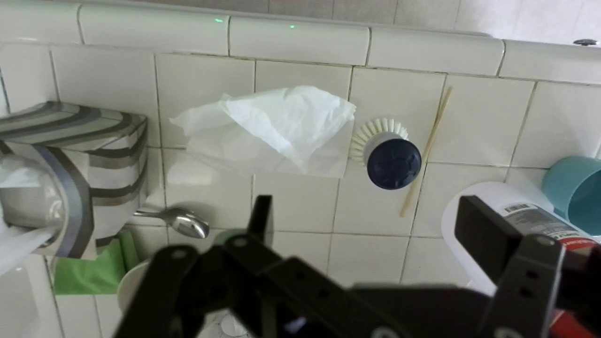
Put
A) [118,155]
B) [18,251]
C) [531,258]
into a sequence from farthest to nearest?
[118,155]
[18,251]
[531,258]

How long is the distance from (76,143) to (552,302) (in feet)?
1.10

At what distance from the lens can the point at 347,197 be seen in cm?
45.6

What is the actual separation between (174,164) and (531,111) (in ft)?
1.46

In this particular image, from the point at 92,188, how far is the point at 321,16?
114.6 centimetres

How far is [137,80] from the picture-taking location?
394 mm

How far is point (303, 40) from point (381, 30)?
89 mm

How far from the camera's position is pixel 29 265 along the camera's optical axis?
479 mm

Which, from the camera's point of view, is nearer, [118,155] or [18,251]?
[18,251]

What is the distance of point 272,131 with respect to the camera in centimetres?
38.1

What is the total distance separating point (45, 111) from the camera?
1.204 ft

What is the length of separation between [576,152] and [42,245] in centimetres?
61.1

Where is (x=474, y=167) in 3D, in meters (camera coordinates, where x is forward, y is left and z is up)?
(0.445, -0.224, 0.003)

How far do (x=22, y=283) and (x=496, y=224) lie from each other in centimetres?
61.7

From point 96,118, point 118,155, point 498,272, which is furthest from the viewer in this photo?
point 96,118

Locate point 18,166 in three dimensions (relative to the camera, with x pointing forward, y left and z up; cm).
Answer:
(27.0, 22.2, 0.2)

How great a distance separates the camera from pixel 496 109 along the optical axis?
0.42 m

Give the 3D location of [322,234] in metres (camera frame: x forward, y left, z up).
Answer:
(0.476, -0.029, -0.089)

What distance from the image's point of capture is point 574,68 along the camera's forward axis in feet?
1.32

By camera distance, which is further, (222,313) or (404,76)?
(222,313)

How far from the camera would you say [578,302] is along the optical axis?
113mm

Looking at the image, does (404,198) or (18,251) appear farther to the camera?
(404,198)

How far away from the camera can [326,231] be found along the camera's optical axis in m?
0.47
